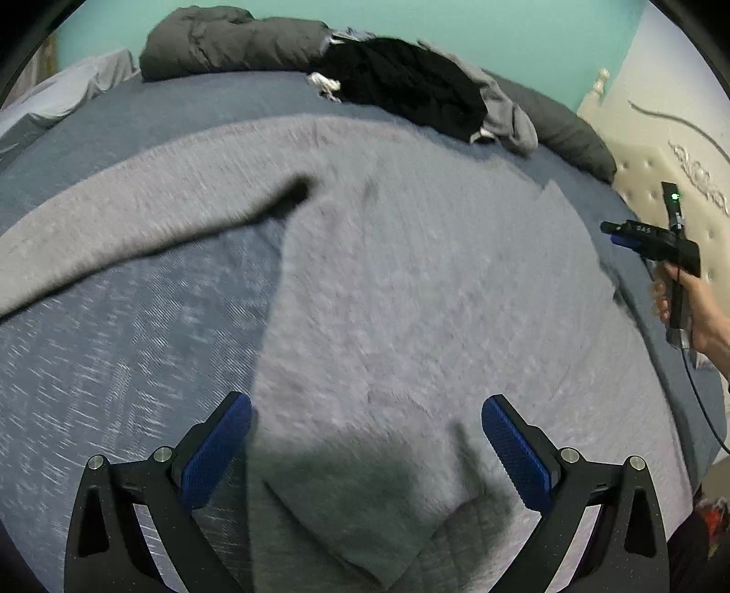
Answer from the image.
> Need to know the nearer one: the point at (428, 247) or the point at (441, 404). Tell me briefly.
The point at (441, 404), it seems.
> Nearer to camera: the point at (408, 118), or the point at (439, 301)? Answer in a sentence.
It's the point at (439, 301).
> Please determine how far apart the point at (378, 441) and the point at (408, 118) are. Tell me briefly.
About 21.9 inches, straight-line.
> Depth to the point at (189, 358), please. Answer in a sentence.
It's about 5.4 inches away.
